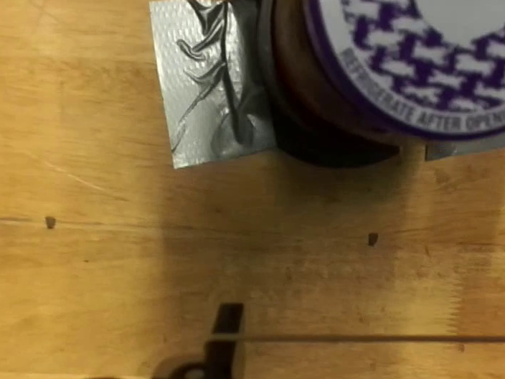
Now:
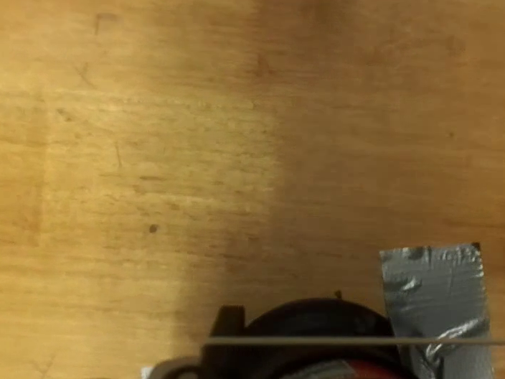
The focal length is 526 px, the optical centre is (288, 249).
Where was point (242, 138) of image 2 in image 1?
out of view
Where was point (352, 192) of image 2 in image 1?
out of view
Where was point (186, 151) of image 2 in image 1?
out of view
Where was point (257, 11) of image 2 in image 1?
out of view
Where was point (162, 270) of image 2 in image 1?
out of view
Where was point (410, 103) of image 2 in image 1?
out of view
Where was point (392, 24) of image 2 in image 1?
out of view
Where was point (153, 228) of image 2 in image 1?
out of view
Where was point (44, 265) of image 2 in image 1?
out of view
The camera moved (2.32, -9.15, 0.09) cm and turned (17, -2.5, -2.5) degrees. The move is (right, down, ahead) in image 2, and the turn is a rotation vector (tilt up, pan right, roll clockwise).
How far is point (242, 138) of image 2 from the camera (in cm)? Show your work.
Same point in image 1: out of view, so can't triangulate
Depth by eye ≈ 24.9 cm
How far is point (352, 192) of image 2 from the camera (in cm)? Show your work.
Same point in image 1: out of view, so can't triangulate
Depth by eye ≈ 24.9 cm
